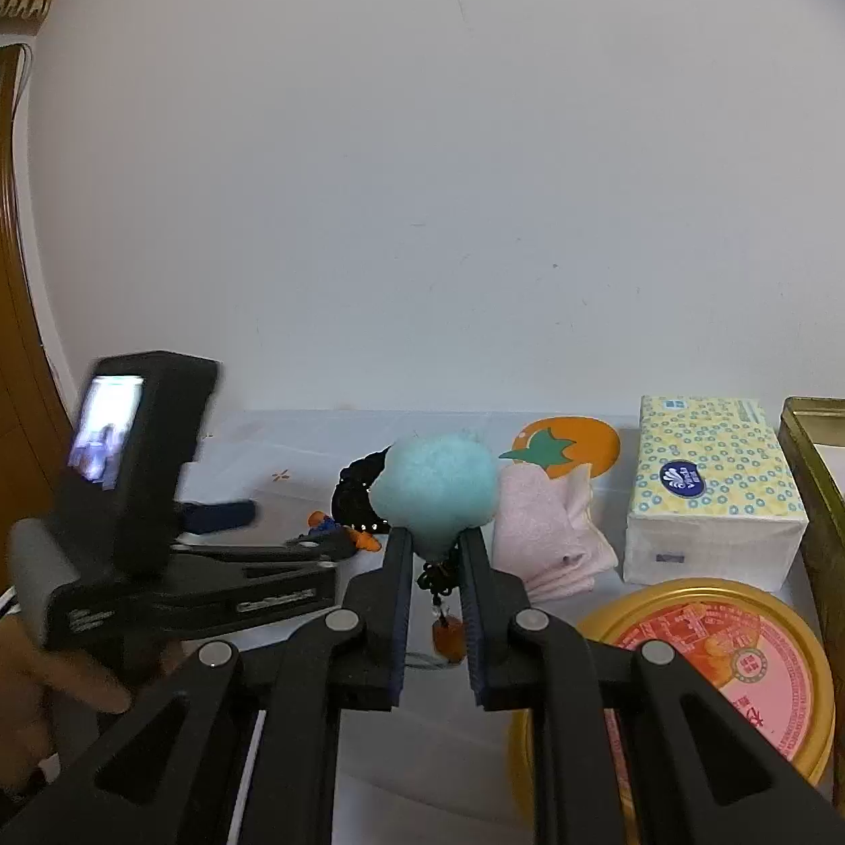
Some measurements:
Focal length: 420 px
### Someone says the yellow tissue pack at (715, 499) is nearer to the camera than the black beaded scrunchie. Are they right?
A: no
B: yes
B

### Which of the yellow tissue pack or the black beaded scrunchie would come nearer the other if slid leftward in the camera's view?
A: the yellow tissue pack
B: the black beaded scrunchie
A

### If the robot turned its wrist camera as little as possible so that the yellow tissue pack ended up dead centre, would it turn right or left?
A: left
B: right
B

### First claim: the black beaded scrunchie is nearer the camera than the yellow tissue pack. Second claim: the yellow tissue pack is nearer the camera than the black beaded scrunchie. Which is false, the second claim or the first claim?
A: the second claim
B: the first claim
B

